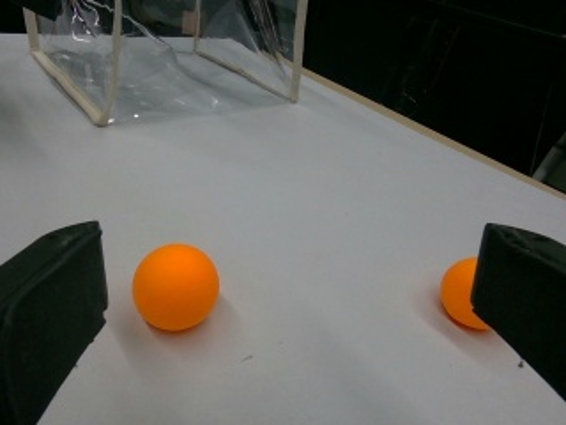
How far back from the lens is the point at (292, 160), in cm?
35.1 centimetres
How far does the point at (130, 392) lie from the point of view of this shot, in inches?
6.0 inches
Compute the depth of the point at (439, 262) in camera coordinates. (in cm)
27.3 centimetres
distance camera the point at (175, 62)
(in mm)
494 millimetres
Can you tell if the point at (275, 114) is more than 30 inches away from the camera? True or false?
false
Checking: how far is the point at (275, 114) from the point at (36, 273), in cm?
39.5 centimetres
